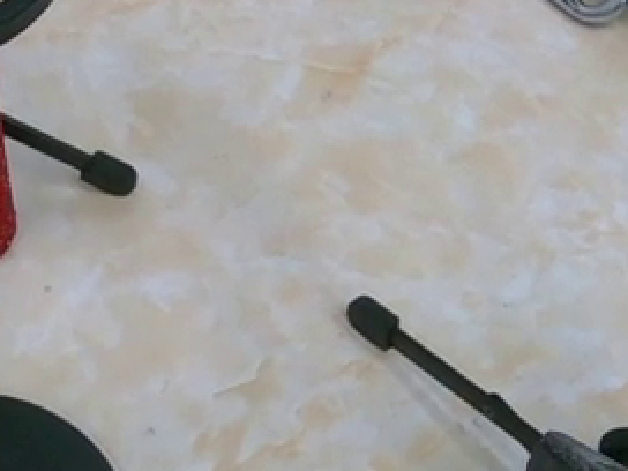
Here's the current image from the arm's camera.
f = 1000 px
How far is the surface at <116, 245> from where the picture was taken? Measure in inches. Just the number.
15.8
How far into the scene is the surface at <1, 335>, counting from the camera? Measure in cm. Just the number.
36.7
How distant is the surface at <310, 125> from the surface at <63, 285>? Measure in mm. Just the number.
140
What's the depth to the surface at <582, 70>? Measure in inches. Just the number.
20.3
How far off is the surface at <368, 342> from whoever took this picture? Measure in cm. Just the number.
39.4
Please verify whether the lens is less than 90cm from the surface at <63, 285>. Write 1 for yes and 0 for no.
1
